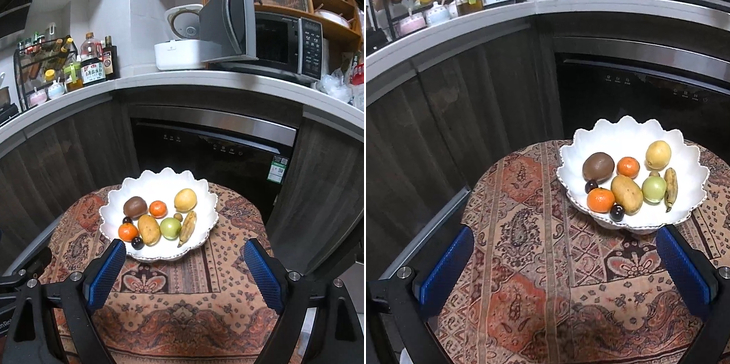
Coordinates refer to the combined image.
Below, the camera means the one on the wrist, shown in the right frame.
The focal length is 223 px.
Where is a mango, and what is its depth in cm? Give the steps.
Location: (626, 194)
Opposite edges: (616, 202), (637, 184)
Size in the image = sqrt((637 - 616)^2 + (202 - 184)^2) = 28 px
Physical size ≈ 4.9 cm
Depth = focal length * physical size / size in the image = 223 * 4.9 / 28 = 39.0 cm
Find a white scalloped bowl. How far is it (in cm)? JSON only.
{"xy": [687, 203], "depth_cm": 34.3}
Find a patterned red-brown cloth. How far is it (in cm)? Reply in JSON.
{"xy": [532, 278], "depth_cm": 30.9}
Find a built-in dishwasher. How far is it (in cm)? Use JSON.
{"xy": [658, 105], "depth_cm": 55.4}
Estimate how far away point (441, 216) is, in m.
0.48
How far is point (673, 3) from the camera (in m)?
0.34
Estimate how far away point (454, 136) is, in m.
0.47
